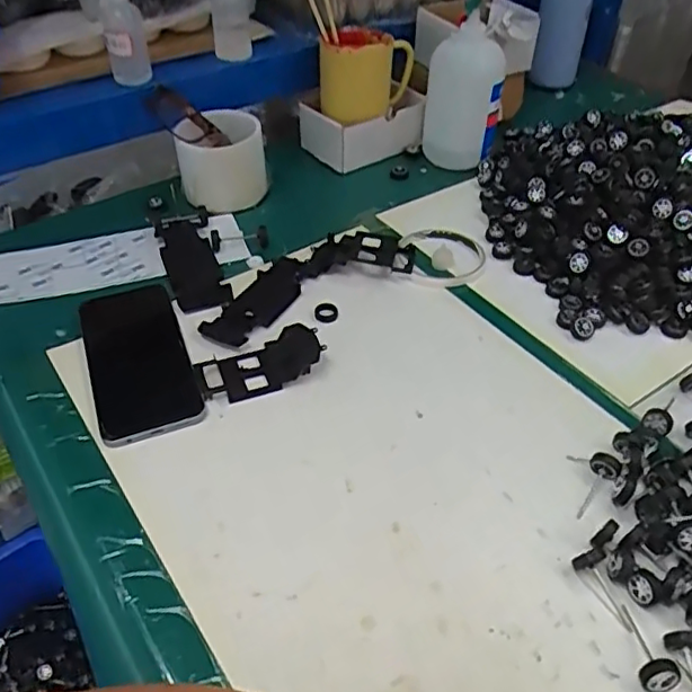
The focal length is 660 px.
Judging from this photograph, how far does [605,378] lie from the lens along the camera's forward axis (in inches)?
20.67

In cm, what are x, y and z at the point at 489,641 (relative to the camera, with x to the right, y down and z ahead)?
(8.0, 16.4, 36.4)

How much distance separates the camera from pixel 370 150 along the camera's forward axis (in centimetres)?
73.7

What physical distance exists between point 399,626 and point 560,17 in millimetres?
768

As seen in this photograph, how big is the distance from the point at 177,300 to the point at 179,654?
11.51 inches

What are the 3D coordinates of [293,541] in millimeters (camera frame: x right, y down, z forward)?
(-33, 122, 411)

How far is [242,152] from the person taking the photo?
2.097ft

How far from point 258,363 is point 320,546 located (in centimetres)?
16.5

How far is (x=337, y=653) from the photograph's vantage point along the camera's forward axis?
359mm

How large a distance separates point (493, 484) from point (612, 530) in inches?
3.11

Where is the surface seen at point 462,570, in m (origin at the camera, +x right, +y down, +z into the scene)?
(0.070, 0.135, 0.394)

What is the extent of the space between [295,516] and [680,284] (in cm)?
37.7

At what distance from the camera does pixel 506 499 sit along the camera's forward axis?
17.03 inches

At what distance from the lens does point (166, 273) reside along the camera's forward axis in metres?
0.606

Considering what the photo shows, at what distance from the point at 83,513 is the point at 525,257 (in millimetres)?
429

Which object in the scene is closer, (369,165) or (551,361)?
(551,361)

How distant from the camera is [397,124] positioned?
0.738 metres

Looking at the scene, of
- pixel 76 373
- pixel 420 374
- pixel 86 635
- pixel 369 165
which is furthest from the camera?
pixel 369 165

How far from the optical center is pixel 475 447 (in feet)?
1.526

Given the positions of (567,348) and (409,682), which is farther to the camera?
(567,348)

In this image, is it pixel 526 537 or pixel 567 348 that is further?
pixel 567 348

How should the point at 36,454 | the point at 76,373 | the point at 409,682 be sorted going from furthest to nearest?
the point at 76,373 → the point at 36,454 → the point at 409,682

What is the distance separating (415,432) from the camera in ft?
1.536
